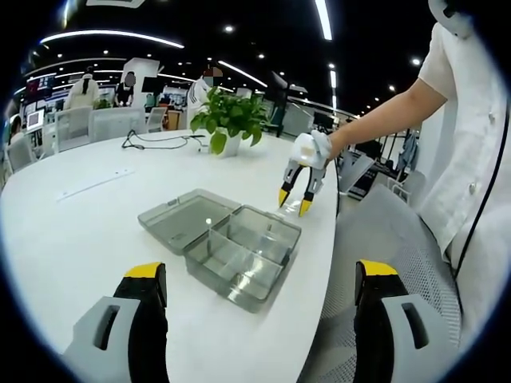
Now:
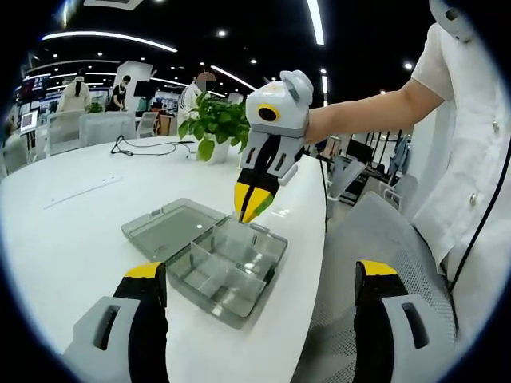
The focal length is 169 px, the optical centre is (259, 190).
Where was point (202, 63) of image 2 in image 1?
[209, 58]
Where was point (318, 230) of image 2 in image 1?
[329, 219]
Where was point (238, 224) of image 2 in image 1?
[253, 213]
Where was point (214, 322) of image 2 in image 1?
[231, 307]
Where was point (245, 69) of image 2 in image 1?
[252, 63]
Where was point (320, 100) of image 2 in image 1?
[329, 95]
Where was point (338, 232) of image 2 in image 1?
[346, 226]
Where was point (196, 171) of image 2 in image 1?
[208, 163]
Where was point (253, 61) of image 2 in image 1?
[261, 56]
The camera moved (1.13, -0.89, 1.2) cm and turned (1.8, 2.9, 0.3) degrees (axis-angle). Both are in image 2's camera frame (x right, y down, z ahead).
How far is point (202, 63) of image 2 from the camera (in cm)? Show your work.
Same point in image 1: (209, 58)
Lens distortion: too large to triangulate
Depth by eye ≈ 370.3 cm
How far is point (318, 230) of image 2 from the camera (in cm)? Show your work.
Same point in image 1: (329, 219)
Lens distortion: too large to triangulate
Depth by eye ≈ 40.2 cm
